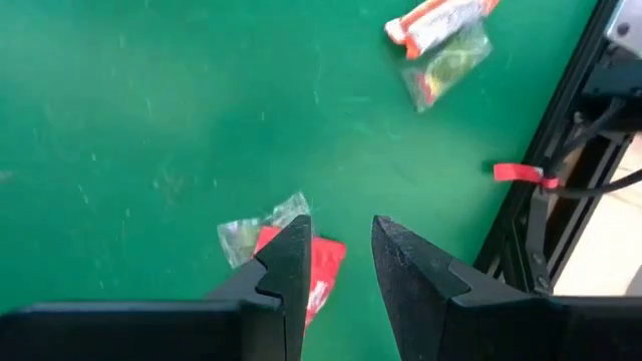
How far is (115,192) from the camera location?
0.24 m

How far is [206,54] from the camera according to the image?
0.23 metres

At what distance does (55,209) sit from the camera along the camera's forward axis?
0.24 meters

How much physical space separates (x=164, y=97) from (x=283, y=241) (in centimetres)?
19.5

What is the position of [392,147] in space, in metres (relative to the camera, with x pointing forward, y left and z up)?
(0.263, -0.060, 0.025)

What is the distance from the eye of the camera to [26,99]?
22.2 cm

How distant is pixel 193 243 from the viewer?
0.26 metres

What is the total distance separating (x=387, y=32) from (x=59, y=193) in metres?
0.27

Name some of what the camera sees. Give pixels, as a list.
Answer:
- red-wrapped sweet (313, 270)
- clear-wrapped sweet (246, 233)

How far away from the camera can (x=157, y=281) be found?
0.861 ft

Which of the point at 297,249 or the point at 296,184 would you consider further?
the point at 296,184

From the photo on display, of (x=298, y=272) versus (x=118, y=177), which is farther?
(x=118, y=177)

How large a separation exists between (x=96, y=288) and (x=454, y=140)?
1.027 ft

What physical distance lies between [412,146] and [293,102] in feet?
0.34

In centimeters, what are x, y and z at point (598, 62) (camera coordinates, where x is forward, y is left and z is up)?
(24.3, -21.1, 8.8)

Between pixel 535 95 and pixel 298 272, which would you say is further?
pixel 535 95

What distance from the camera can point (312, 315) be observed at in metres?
0.28

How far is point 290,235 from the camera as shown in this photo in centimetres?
8.9
